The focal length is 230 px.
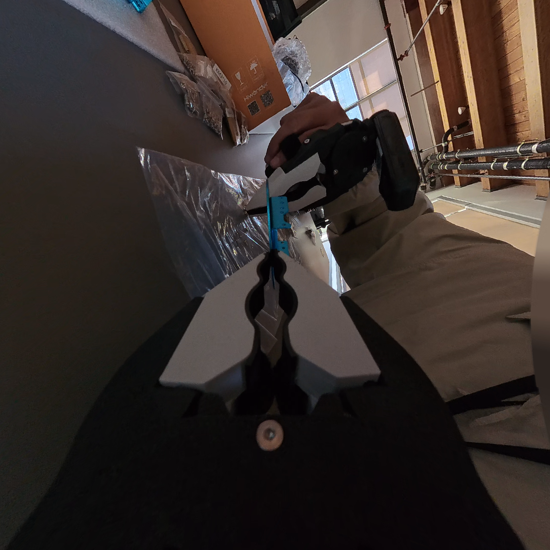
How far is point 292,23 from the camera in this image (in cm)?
162.0

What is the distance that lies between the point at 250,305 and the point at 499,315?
0.941 feet

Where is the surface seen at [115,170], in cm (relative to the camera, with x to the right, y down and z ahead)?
(-9.2, -6.0, 13.2)

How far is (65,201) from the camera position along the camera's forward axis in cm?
10.3

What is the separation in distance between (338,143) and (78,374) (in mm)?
272

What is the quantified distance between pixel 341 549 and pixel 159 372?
5.5 cm

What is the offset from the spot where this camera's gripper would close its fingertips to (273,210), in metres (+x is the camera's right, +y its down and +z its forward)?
(-0.001, -0.025, -0.010)

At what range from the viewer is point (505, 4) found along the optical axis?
115.03 inches

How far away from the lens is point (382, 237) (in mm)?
375

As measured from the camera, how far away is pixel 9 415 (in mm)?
70

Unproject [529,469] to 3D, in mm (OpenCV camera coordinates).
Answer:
(197, 150, 178)

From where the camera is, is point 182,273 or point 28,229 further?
point 182,273

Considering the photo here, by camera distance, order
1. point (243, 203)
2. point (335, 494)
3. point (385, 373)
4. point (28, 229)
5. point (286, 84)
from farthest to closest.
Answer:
point (286, 84) → point (243, 203) → point (28, 229) → point (385, 373) → point (335, 494)

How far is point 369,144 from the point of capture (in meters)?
0.256

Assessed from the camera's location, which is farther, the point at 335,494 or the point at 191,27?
the point at 191,27

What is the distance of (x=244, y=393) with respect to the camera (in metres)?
0.170

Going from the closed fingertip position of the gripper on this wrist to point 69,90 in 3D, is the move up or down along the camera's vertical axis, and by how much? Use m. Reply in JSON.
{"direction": "up", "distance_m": 0.083}

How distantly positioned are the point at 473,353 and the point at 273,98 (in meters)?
0.416

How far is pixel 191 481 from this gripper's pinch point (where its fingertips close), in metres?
0.123

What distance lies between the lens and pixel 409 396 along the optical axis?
61 mm

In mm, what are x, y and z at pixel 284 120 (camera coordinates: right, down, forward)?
(11, -177, 265)

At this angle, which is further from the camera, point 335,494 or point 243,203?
point 243,203

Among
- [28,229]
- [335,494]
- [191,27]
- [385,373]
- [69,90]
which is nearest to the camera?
[335,494]

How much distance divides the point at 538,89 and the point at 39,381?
4389mm

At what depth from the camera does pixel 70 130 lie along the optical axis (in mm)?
116

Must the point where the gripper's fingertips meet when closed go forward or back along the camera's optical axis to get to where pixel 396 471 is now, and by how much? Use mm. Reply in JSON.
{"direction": "back", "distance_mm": 108}

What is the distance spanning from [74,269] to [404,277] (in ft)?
1.205
